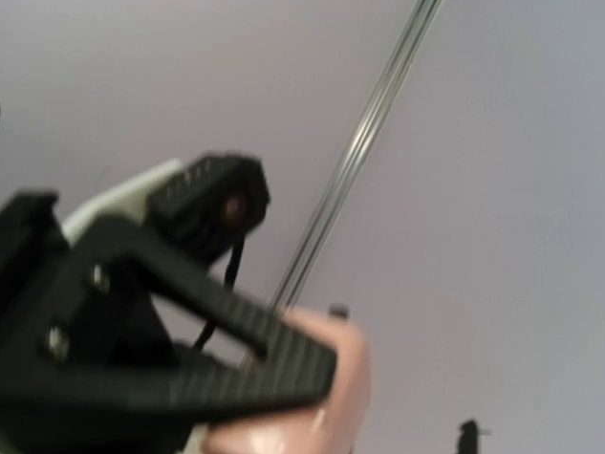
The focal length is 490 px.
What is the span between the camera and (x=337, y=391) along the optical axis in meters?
0.10

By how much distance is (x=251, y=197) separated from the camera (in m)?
0.20

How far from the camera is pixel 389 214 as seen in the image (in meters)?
0.83

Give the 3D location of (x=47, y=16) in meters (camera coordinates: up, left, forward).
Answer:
(0.248, 0.300, 0.508)

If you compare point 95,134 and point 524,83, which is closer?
point 95,134

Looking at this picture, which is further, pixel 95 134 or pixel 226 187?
pixel 95 134

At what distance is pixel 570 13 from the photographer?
708mm

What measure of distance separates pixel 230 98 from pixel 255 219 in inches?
21.28

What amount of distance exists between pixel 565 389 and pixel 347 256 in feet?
1.40

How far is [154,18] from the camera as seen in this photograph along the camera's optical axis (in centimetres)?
59.4

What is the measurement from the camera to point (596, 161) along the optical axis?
24.55 inches

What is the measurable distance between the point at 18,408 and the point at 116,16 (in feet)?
1.92

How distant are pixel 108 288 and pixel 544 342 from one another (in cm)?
62.4

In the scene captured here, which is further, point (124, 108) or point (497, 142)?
point (497, 142)

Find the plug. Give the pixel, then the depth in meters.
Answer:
(352,365), 0.109 meters

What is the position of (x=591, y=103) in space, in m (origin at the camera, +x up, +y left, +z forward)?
(0.183, -0.428, 0.650)

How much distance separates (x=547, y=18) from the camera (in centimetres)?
73.5

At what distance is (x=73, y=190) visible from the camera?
1.966ft
